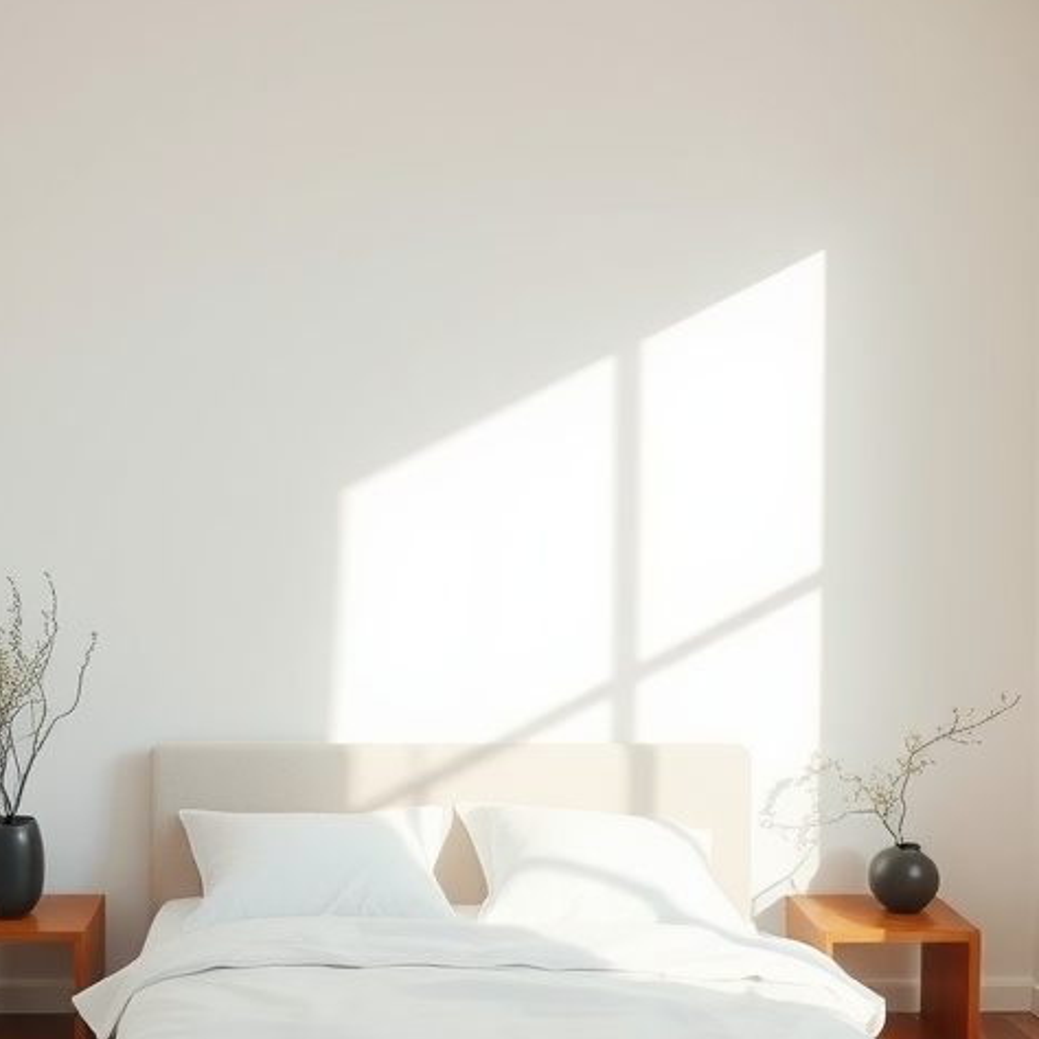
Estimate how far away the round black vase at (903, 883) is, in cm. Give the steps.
Edge pixels: (903, 841), (904, 917)
Actual size ≈ 19.5 cm
Apparent size = √((904 - 903)² + (917 - 841)²) = 76 px
Focal length ≈ 1740 px
Depth = focal length · actual size / apparent size = 1740 · 19.5 / 76 = 446.4 cm
